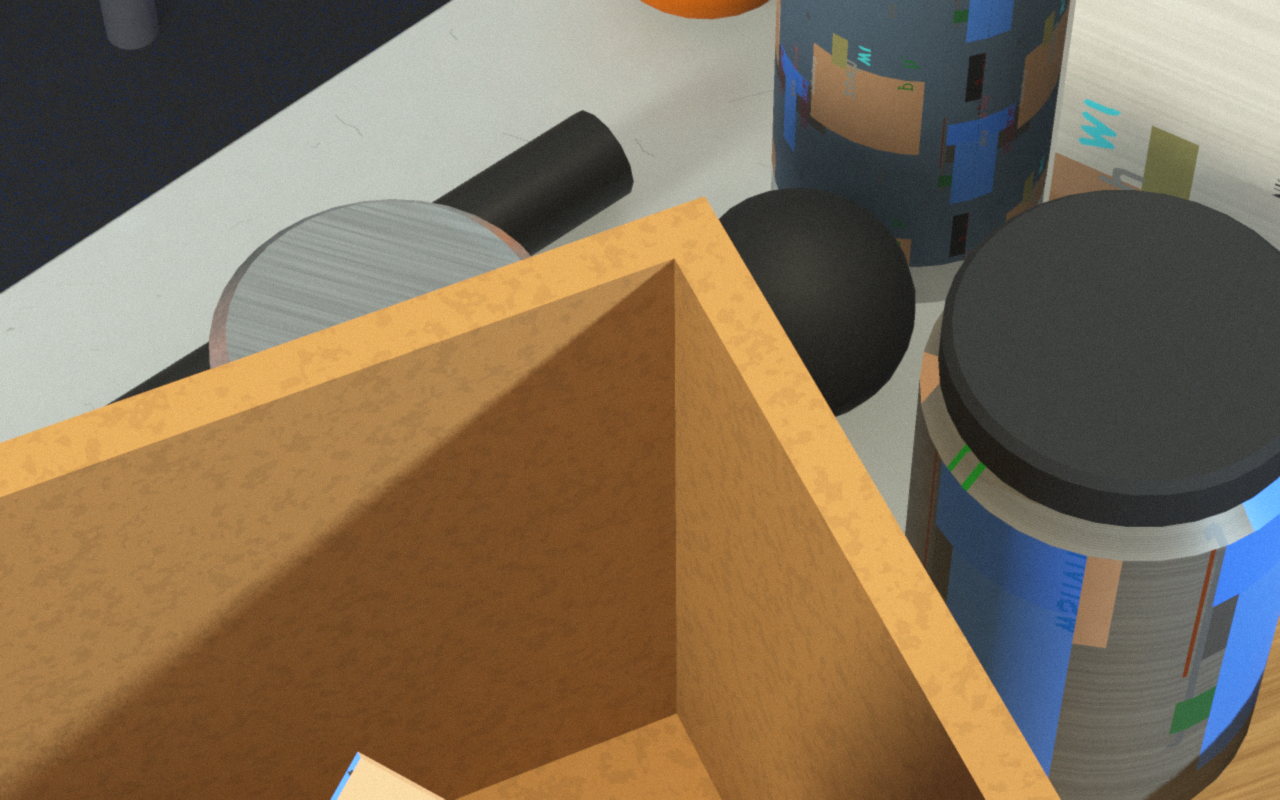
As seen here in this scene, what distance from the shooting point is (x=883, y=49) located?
767 millimetres

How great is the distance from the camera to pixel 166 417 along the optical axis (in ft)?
1.999

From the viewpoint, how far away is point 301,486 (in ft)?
2.084

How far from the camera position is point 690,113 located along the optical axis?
34.59 inches

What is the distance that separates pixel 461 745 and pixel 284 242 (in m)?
0.118

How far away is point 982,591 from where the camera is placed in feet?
2.248

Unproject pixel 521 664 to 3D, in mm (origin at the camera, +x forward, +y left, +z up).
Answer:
(719, 25, -57)

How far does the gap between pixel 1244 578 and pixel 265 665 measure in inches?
7.81

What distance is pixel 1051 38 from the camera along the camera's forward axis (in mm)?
783

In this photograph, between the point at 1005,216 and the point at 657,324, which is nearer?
the point at 657,324

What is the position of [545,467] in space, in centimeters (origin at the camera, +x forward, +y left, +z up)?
(66.5, 1.9, -1.3)

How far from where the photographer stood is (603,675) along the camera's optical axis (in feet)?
2.419

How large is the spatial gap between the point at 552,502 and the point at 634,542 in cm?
3.1

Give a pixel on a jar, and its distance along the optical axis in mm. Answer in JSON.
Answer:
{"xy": [1109, 483], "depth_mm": 643}

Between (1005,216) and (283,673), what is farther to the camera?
(1005,216)

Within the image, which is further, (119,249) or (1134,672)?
(119,249)

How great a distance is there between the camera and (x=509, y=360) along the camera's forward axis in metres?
0.632

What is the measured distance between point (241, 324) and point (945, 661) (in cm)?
19.4
